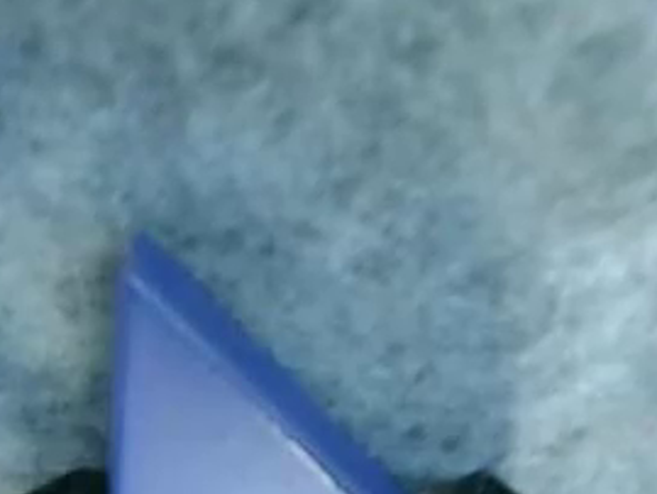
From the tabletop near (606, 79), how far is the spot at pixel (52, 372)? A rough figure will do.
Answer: about 6 cm
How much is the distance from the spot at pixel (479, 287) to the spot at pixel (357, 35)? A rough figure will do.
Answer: about 3 cm
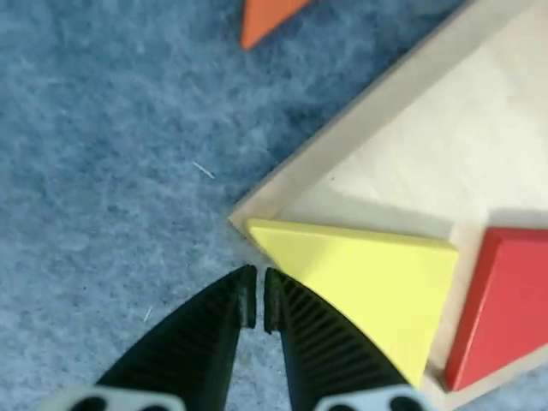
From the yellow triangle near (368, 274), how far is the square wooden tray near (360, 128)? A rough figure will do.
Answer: about 5 cm
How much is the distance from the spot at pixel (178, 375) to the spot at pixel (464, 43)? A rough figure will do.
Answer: about 11 cm
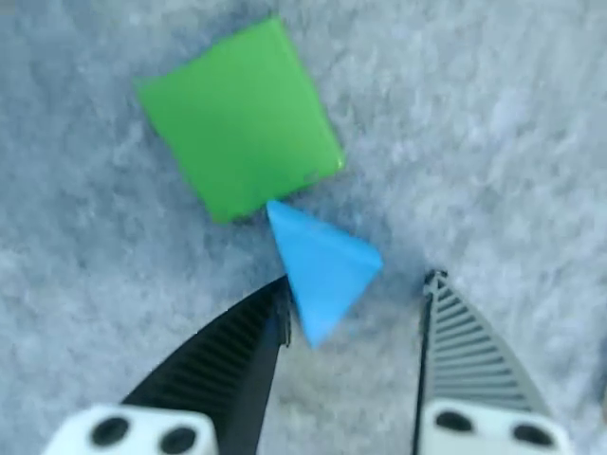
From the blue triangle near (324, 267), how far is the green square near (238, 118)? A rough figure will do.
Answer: about 4 cm
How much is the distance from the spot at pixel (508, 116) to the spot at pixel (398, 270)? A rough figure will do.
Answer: about 5 cm
